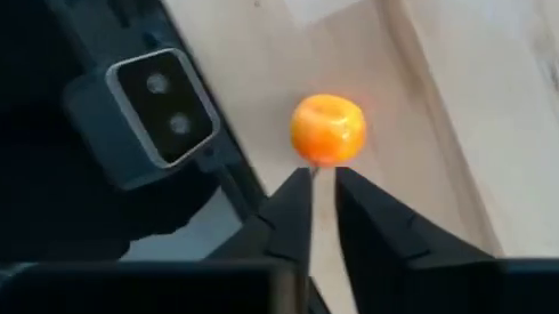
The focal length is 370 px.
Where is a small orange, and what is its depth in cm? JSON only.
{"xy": [326, 123], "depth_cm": 14.0}
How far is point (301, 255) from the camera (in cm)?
6.2
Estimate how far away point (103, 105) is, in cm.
12.5
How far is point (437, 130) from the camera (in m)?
0.155
